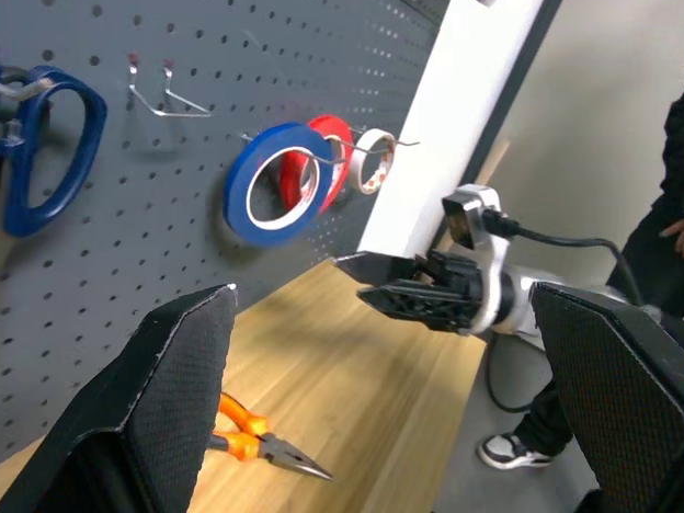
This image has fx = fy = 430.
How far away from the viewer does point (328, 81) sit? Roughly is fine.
Looks like 42 cm.
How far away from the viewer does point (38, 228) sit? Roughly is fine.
Looks like 20 cm.
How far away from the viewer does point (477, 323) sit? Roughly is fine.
Looks like 36 cm.
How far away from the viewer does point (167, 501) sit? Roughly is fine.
Looks like 7 cm.
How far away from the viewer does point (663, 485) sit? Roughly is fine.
Looks like 6 cm.
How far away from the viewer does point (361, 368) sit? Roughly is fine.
Looks like 51 cm.
